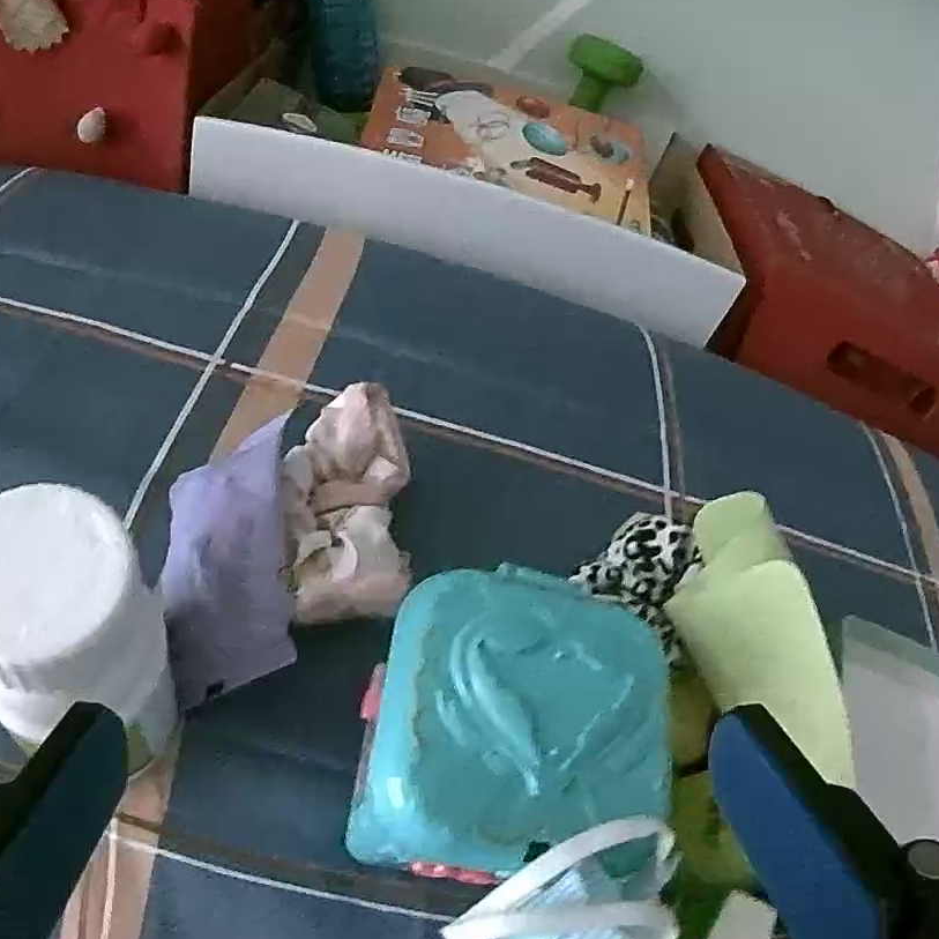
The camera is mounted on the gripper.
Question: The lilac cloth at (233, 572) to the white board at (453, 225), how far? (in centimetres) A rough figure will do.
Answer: 33 cm

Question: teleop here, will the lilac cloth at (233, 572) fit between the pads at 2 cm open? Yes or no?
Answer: no

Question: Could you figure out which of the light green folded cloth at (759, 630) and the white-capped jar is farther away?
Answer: the light green folded cloth

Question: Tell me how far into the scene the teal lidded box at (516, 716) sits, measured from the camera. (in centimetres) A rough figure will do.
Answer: 17 cm

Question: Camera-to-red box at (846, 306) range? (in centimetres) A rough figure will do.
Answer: 52 cm

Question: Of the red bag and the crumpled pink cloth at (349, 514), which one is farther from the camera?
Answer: the red bag

